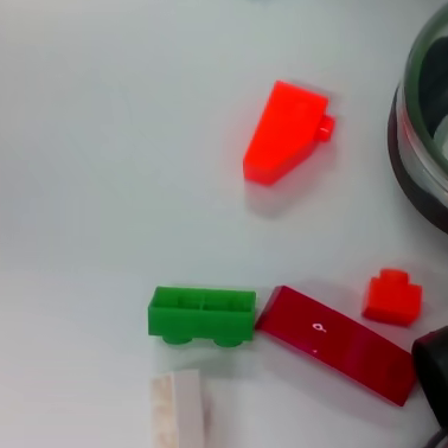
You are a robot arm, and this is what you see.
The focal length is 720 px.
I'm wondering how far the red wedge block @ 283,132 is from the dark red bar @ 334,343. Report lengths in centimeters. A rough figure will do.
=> The distance is about 7 centimeters.
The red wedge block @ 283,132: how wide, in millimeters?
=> Something like 20 millimeters.
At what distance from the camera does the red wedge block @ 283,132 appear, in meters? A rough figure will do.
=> Maybe 0.23 meters.
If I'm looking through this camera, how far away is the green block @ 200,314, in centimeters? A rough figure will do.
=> 21 centimeters or so.
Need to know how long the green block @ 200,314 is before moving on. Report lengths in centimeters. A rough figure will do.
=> It's 3 centimeters long.
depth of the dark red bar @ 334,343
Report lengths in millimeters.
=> Maybe 210 millimeters.
